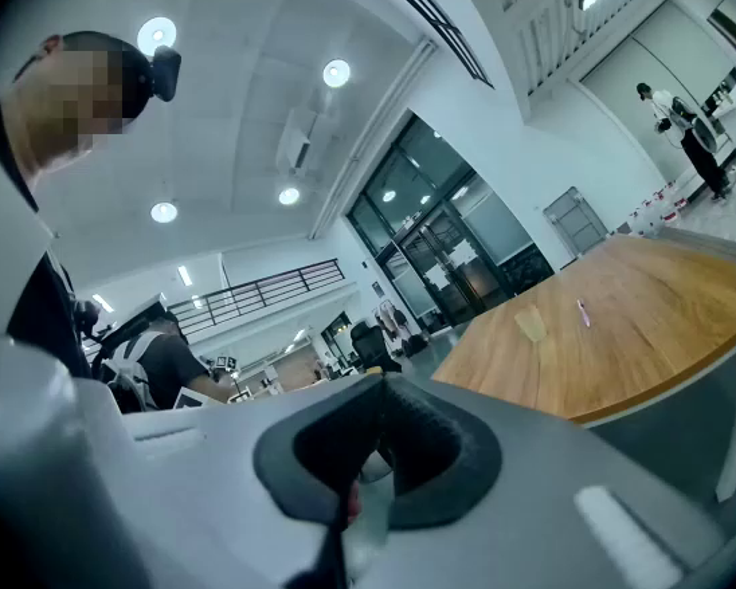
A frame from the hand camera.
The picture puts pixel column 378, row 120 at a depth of 10.5 feet.
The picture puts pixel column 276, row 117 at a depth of 9.9 feet.
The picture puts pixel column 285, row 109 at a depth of 9.7 feet.
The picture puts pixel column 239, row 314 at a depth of 13.0 feet.
